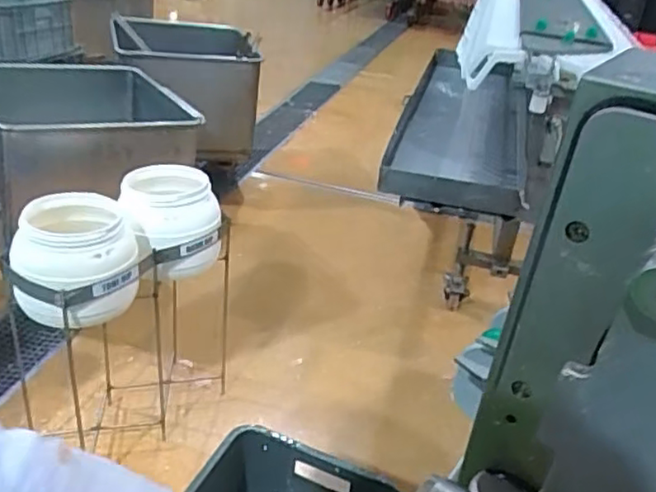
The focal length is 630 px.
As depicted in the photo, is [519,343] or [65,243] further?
[65,243]

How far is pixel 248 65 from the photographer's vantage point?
111.88 inches

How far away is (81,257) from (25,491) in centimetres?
111.9

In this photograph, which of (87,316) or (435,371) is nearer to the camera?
(87,316)

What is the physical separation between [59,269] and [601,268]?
1.176 m

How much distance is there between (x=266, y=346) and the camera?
85.88 inches

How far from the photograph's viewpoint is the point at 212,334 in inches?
80.12

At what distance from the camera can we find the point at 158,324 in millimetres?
2061

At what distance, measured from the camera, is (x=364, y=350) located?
221.5 cm

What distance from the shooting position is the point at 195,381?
6.379 feet

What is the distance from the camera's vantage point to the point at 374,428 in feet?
6.118

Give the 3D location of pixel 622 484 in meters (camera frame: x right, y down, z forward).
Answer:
(0.175, 0.142, 0.378)

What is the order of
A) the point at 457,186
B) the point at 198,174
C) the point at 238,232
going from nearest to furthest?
1. the point at 198,174
2. the point at 457,186
3. the point at 238,232

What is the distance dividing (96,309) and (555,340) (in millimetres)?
1145

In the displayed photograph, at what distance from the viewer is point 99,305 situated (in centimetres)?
137.8

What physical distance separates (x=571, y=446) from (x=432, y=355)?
6.034 feet

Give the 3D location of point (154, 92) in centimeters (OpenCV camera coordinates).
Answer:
(-69.5, -61.6, 253.6)

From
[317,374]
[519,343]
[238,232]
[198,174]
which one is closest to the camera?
[519,343]

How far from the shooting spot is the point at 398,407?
6.372 feet

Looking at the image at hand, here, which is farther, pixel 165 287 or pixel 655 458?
pixel 165 287

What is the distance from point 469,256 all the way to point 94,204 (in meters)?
1.498

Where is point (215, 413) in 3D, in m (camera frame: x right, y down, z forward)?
(-0.339, 0.506, 1.909)

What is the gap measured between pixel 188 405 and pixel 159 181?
2.294 feet
